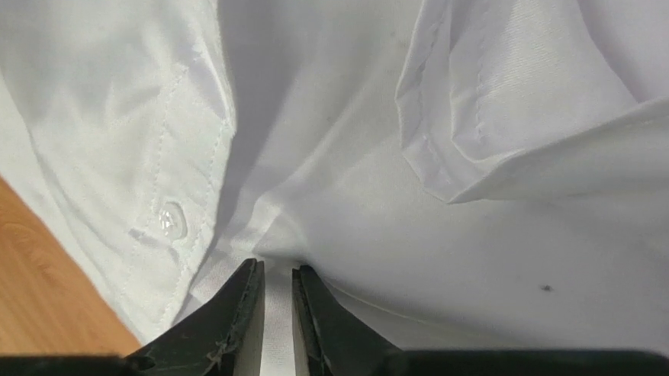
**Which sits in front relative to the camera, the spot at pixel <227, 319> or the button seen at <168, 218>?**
The spot at pixel <227, 319>

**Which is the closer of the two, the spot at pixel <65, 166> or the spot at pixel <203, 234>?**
The spot at pixel <203, 234>

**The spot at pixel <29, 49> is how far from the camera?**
About 0.176 meters

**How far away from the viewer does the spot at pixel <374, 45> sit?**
About 0.119 meters

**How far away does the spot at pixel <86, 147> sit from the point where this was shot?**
About 0.168 meters

